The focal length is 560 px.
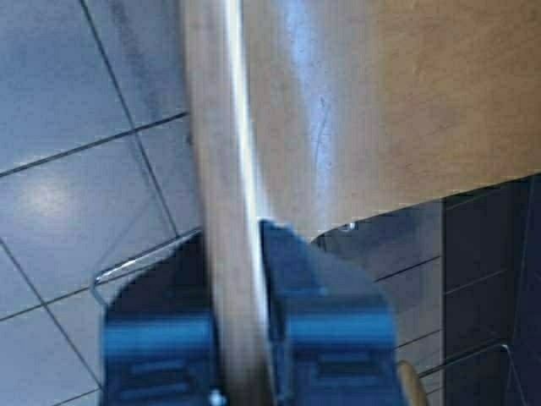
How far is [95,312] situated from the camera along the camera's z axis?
1.055 m

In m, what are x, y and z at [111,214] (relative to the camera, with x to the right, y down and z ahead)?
(-0.268, -0.008, 0.935)

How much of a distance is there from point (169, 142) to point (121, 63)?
0.152 meters

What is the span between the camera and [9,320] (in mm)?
1005

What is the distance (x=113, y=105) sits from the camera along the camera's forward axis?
83.7cm

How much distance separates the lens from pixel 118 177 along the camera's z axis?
90.1 cm

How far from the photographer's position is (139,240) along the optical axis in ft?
3.195

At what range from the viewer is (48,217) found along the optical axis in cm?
90.7

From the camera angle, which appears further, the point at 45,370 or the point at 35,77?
the point at 45,370

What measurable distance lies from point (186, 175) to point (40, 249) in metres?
0.271

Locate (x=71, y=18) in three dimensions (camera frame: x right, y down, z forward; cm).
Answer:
(-27.0, -27.0, 75.5)

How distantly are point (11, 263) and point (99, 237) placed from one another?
0.485 ft

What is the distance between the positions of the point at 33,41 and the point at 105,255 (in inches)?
14.63

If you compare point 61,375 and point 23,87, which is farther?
point 61,375

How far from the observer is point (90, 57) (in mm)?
792

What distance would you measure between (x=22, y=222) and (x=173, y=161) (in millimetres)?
259

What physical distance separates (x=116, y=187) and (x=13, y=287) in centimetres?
25.4

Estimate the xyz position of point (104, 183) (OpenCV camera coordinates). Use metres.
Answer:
(-0.269, -0.056, 0.900)

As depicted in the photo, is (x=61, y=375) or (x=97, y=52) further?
(x=61, y=375)

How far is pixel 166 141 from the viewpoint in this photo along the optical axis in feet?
2.987

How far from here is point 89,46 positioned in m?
0.782
